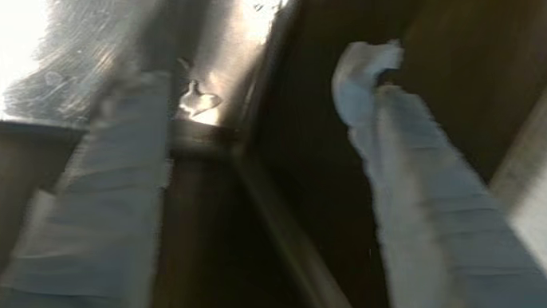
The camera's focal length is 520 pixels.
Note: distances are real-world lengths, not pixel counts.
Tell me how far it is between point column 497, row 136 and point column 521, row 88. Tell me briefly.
~2.1 centimetres
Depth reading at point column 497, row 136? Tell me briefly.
Maybe 22.0 centimetres.
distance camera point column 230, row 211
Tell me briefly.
34.9 centimetres or so.
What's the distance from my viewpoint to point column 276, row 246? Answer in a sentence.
I'd estimate 33.3 centimetres.
